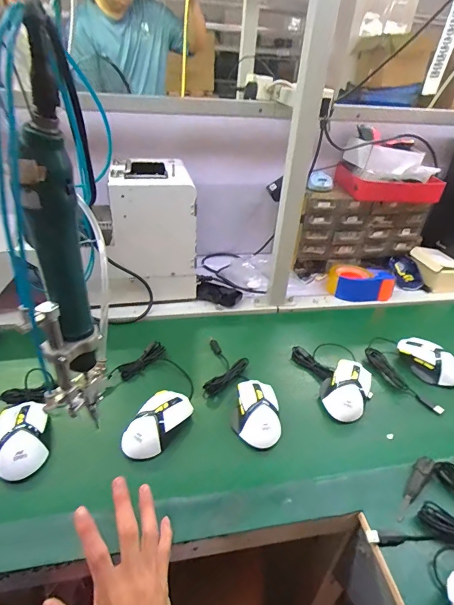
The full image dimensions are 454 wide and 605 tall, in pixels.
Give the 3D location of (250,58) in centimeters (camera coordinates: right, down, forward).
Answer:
(6.5, -68.0, 100.6)

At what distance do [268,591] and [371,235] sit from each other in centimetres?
80.1

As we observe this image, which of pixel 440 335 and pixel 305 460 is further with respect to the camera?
pixel 440 335

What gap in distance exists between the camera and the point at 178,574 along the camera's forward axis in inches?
23.57

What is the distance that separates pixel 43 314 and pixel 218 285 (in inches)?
22.92

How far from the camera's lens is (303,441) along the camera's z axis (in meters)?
0.566

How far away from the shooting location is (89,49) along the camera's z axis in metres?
1.245

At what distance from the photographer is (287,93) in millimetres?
805

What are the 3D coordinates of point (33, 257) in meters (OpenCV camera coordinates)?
(-0.164, -0.038, 0.307)

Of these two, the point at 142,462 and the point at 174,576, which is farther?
the point at 174,576

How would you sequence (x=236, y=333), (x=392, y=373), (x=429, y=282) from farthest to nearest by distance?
(x=429, y=282)
(x=236, y=333)
(x=392, y=373)

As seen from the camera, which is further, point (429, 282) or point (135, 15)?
point (135, 15)

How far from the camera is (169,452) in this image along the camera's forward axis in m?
0.541

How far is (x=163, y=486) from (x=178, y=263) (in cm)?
45.1

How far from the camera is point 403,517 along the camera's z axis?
462mm

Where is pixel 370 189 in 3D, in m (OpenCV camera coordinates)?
(0.344, -0.272, 0.865)

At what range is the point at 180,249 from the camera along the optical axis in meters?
0.775

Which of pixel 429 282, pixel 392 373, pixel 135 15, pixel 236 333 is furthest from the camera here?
pixel 135 15

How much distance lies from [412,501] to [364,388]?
182 mm

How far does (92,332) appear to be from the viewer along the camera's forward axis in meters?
0.354

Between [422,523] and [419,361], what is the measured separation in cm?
31.2

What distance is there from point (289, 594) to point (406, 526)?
0.289 meters

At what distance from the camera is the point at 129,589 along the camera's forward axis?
34.9 cm
